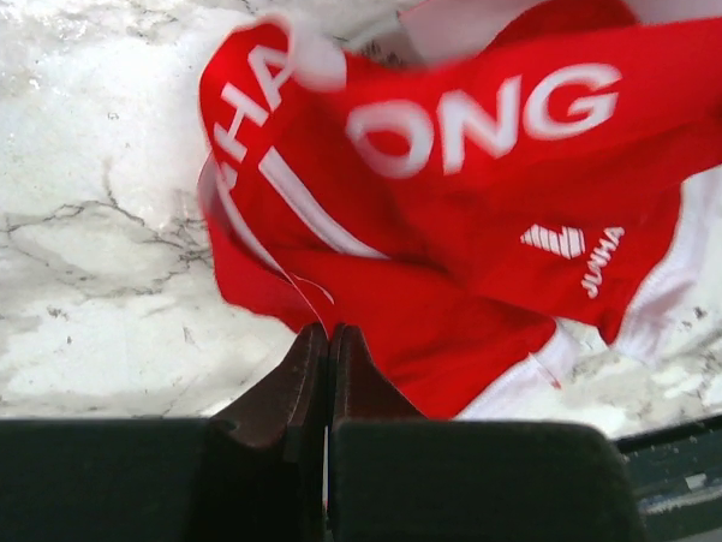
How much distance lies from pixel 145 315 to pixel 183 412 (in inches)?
2.30

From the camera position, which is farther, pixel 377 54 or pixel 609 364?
pixel 609 364

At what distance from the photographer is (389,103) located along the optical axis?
0.12 metres

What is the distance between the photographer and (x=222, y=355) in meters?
0.22

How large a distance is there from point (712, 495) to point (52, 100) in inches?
19.51

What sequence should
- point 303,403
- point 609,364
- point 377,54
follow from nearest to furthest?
point 303,403
point 377,54
point 609,364

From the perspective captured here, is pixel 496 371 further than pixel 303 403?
Yes

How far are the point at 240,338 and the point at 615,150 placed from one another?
0.546 ft

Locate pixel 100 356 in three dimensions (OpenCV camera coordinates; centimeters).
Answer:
(-11.7, 3.8, 20.7)

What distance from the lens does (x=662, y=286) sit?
0.20 metres

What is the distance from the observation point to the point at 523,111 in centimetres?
11.8

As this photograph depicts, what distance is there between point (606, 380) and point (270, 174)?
237 millimetres

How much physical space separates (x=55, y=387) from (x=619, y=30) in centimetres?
24.8

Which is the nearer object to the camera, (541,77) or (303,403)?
(303,403)

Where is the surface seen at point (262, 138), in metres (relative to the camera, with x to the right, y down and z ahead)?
(-0.032, -0.043, 0.154)

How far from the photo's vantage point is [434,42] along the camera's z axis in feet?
0.57

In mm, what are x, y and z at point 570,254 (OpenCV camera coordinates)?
(83, -7, 187)

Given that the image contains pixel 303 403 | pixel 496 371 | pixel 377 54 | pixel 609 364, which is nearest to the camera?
pixel 303 403

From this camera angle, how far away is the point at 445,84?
0.12m

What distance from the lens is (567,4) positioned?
0.534ft

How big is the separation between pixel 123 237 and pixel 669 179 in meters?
0.19

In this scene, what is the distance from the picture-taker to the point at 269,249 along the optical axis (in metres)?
0.17

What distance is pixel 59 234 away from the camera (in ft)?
0.59
